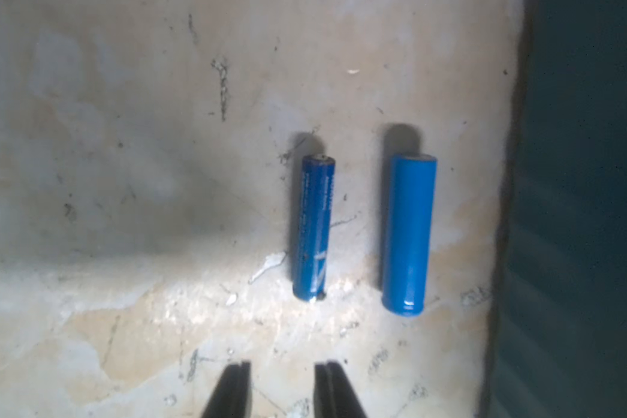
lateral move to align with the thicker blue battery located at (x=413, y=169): 4 cm to the right
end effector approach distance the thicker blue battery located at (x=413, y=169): 4 cm
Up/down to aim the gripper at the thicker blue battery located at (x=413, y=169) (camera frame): up
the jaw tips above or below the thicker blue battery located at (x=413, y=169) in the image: below
